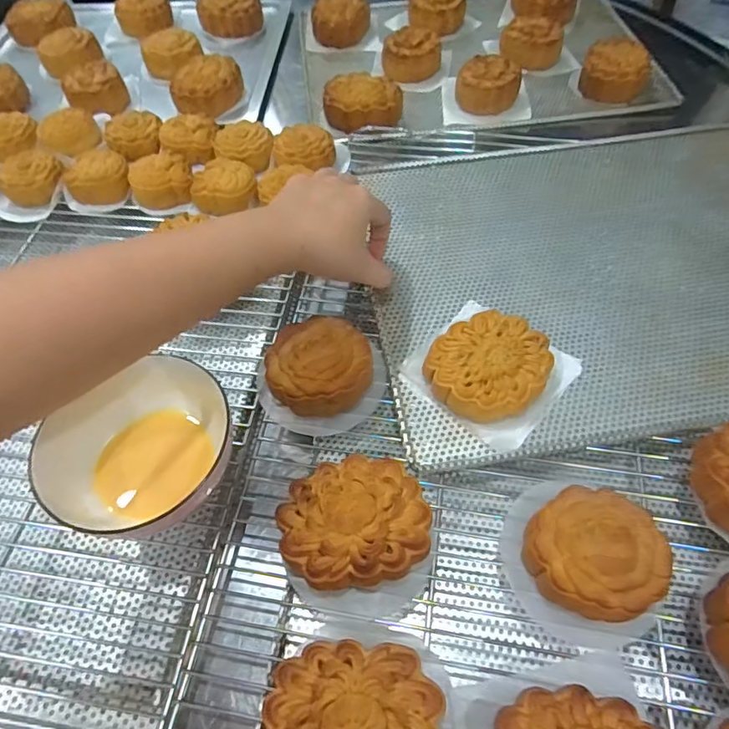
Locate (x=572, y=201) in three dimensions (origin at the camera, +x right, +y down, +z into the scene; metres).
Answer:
(0.196, -0.154, 0.500)

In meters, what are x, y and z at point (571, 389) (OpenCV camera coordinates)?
(0.152, 0.019, 0.389)

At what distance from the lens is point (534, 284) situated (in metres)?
0.448

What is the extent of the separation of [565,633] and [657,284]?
29.3 cm

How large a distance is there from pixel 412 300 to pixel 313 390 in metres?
0.129

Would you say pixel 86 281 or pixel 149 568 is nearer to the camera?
pixel 86 281

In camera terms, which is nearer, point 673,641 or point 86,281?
point 86,281

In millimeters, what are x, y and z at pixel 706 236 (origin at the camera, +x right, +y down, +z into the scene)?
(308, -115, 476)

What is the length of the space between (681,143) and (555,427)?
1.197ft

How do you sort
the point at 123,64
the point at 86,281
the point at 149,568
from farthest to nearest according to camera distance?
1. the point at 123,64
2. the point at 149,568
3. the point at 86,281

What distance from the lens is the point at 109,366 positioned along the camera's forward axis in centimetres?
26.1

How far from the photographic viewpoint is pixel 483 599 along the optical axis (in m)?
0.335

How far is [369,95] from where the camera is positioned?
0.589 meters

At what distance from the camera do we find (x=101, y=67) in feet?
2.120

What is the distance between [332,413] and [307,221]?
0.436 feet

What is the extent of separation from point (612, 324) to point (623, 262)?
0.074 meters

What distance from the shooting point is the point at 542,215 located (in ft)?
1.606

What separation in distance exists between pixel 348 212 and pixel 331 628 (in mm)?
265

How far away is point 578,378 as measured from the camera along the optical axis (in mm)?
393

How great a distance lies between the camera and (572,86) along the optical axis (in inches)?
25.82

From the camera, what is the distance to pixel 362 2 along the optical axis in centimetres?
71.7

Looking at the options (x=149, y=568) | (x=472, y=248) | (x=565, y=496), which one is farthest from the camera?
(x=472, y=248)

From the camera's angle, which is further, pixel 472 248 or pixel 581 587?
pixel 472 248
